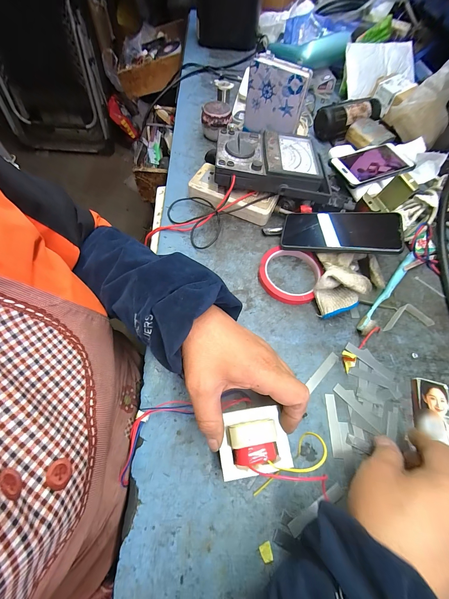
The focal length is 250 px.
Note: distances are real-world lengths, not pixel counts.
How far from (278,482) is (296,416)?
0.090 metres

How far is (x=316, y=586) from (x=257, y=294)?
0.922ft

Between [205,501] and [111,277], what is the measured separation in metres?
0.256

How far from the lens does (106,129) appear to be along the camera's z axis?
1729mm

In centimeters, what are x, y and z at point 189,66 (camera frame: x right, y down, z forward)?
(-9.7, -65.2, 68.7)

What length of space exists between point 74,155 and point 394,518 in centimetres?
239.7

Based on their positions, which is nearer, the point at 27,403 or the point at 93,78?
the point at 27,403

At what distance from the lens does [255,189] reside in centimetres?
39.8

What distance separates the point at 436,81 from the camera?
46.3 cm

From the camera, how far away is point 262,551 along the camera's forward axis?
231mm

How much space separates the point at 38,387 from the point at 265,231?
14.13 inches

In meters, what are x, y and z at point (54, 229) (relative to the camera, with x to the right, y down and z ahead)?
(-0.185, -0.076, 0.268)

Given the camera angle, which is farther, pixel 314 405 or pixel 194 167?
pixel 194 167

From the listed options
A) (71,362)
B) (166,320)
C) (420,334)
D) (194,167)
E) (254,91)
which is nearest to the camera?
(71,362)

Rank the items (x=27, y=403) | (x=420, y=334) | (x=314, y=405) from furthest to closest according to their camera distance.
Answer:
(x=420, y=334) > (x=314, y=405) > (x=27, y=403)

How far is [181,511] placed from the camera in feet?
0.792

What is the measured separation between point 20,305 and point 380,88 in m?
0.784

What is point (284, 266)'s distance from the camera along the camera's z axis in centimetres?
38.8

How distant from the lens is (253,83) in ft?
1.349

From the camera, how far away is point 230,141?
1.324 ft

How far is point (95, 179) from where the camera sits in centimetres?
181.3

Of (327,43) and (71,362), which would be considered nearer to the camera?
(71,362)

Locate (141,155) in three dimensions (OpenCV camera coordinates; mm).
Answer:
(-224, -391, 667)
